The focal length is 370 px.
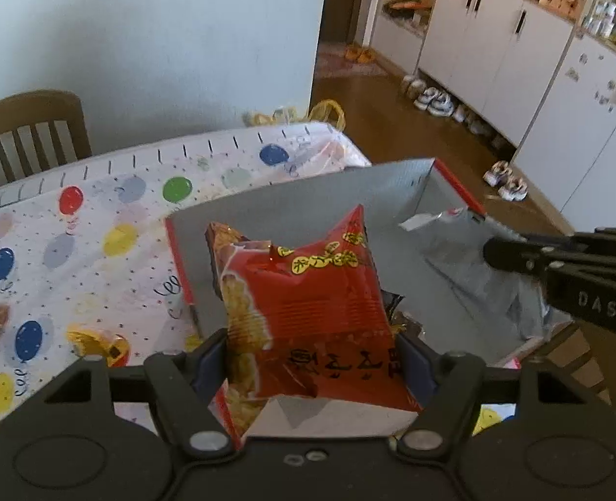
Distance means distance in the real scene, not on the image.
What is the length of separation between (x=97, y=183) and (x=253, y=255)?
39.2 centimetres

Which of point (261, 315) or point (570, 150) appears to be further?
point (570, 150)

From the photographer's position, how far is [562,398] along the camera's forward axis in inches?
2.71

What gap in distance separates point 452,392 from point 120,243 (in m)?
0.386

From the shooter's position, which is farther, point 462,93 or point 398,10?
point 398,10

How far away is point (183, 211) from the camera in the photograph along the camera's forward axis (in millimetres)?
273

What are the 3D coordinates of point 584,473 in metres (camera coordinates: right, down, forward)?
(0.048, 0.039, 0.040)

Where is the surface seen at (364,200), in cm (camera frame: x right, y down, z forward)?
(5.7, -5.0, 36.0)

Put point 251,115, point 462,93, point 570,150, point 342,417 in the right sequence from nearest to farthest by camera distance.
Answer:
point 342,417
point 251,115
point 570,150
point 462,93

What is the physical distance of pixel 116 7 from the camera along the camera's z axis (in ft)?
2.374

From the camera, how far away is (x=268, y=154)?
1.585 feet

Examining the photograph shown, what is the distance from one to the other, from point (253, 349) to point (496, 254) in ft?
0.490

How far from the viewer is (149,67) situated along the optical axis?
914mm

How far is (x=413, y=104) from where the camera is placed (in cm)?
216.7

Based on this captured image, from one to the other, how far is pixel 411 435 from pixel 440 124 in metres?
2.303

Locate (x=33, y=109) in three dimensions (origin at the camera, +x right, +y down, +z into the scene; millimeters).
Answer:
(-566, -288, 547)

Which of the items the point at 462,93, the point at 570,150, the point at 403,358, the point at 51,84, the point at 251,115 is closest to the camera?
the point at 403,358

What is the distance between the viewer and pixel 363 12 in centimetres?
238.7

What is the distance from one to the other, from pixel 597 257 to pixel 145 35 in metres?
1.109

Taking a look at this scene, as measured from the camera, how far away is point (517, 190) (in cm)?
160.4

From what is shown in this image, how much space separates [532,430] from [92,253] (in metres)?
0.416

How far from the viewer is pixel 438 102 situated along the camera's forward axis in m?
2.046

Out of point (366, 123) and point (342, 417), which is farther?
point (366, 123)
